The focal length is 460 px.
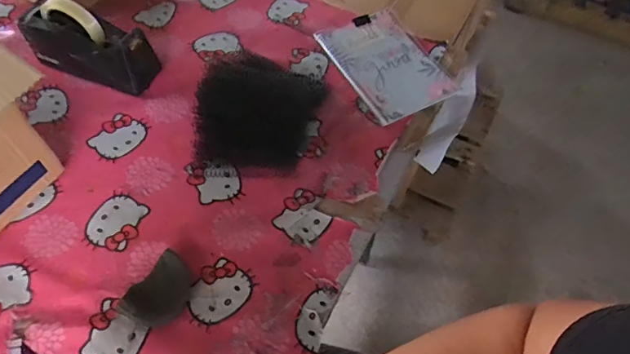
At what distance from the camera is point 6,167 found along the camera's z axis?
56.5cm

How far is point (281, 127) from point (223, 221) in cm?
16.0

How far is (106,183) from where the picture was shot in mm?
654

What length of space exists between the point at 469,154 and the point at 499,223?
227 millimetres

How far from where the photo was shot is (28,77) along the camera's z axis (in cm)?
40.2

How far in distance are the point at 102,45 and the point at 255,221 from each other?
376 millimetres

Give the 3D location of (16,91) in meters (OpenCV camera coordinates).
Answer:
(-0.262, -0.075, 0.396)

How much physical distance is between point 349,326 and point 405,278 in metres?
0.232

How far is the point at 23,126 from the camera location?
562 mm

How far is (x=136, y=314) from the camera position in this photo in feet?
1.763

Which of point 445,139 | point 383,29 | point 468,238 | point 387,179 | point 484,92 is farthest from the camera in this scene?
point 484,92

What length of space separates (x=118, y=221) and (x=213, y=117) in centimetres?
19.8

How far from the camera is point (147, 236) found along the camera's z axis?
61.0 cm

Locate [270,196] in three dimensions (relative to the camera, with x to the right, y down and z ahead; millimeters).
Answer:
(-63, 29, 648)

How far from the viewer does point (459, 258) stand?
4.472 ft

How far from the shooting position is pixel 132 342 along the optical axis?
52.8 cm

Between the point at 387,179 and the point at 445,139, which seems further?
the point at 445,139

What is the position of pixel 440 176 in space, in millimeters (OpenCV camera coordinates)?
(373, -1, 1369)

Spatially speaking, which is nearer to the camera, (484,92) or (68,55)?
(68,55)

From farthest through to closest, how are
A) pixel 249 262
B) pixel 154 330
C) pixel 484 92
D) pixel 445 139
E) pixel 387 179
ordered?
1. pixel 484 92
2. pixel 445 139
3. pixel 387 179
4. pixel 249 262
5. pixel 154 330

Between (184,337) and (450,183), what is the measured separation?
1.040 meters

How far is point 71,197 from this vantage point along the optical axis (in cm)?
63.9

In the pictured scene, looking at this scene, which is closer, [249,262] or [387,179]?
[249,262]
